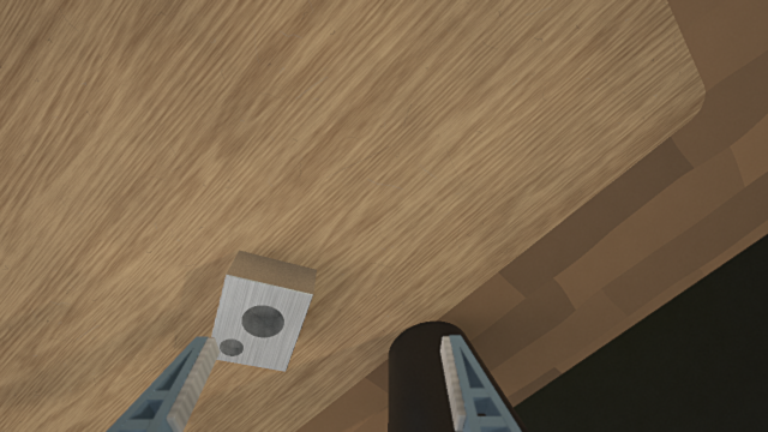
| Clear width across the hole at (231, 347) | 14 mm |
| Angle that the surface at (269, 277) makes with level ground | 89° |
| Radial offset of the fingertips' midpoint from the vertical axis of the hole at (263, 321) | 65 mm |
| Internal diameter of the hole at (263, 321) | 24 mm |
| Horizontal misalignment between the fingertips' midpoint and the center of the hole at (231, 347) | 93 mm |
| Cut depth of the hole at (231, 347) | 7 mm |
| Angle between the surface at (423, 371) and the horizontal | 83° |
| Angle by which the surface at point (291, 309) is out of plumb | 90° |
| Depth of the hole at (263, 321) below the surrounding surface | 17 mm |
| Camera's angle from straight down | 25° |
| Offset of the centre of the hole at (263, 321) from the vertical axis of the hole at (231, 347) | 27 mm |
